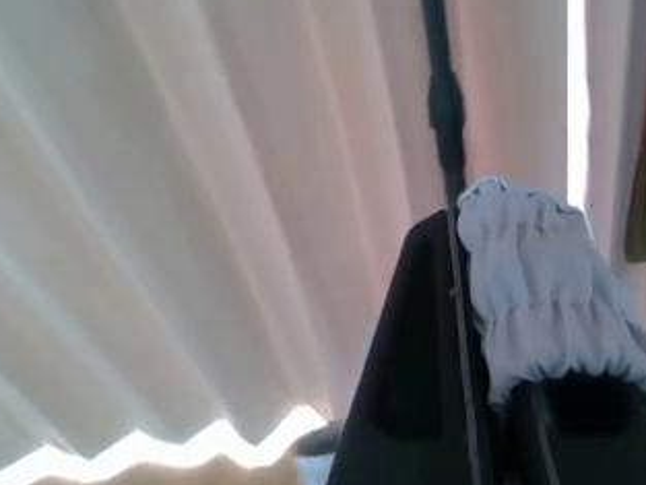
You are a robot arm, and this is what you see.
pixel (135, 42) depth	82.7 cm
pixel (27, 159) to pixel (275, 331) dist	48.4 cm
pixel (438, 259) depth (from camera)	11.0 cm
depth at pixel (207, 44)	78.0 cm
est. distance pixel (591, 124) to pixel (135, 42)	55.5 cm
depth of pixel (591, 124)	81.0 cm
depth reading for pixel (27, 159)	94.6 cm
